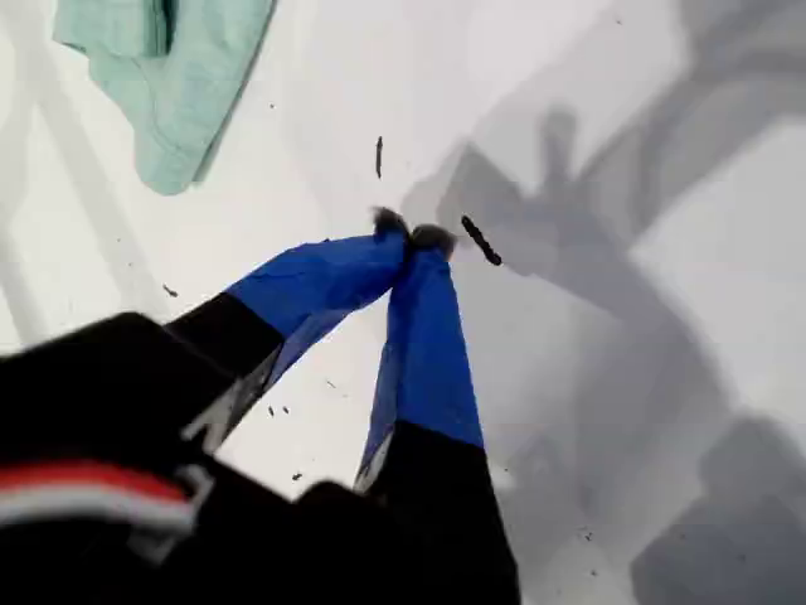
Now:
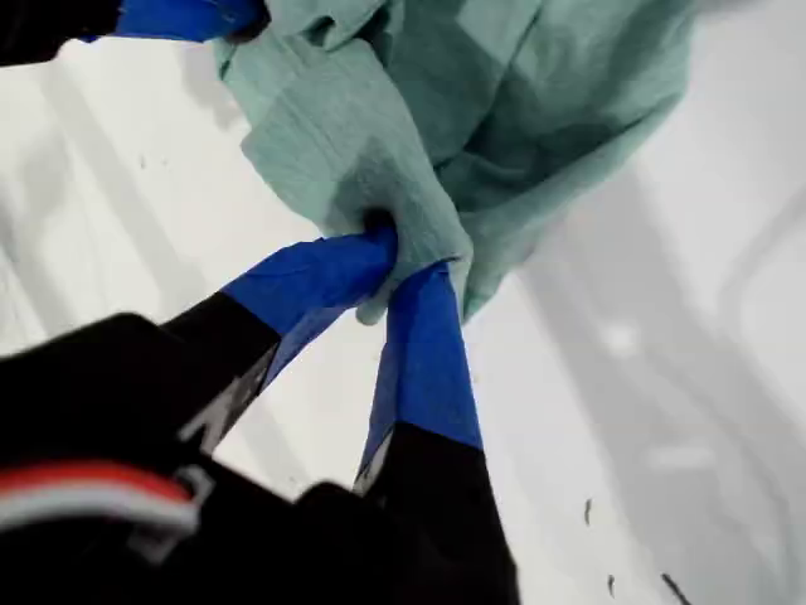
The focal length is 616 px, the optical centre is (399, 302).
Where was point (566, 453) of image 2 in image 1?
[326, 78]
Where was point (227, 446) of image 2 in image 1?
[66, 223]
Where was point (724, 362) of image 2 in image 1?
out of view
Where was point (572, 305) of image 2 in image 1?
out of view
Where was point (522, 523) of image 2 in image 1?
[292, 219]
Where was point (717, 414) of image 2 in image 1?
out of view
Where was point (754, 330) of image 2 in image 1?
out of view
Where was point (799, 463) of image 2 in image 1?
out of view
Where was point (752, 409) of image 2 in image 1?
out of view
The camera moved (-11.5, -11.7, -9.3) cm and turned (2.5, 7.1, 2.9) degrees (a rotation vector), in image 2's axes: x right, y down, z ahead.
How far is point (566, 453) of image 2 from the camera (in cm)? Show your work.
In image 1: (326, 78)
Lens distortion: small
Corrected for the turn = (326, 78) rotated by (-2.5, -7.1, -2.9) degrees = (238, 109)
Shift in y = 109 − 453 = -344 px
Pixels from centre = 109 − 302 = -193 px
Depth = (focal length × move down − pixels from centre × move ahead) / shift = (616 × (-11.7) − (-193) × (-9.3)) / (-344) = (-7207.2 − 1794.9) / (-344) = -9002.1 / (-344) = 26.2 cm
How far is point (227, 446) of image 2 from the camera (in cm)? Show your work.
In image 1: (66, 223)
Lens distortion: small
Corrected for the turn = (66, 223) rotated by (-2.5, -7.1, -2.9) degrees = (-42, 265)
Shift in x = -42 − 227 = -269 px
Pixels from centre = -42 − 399 = -441 px
Depth = (focal length × move right − pixels from centre × move ahead) / shift = (616 × (-11.5) − (-441) × (-9.3)) / (-269) = (-7084 − 4101.3) / (-269) = -11185.3 / (-269) = 41.6 cm
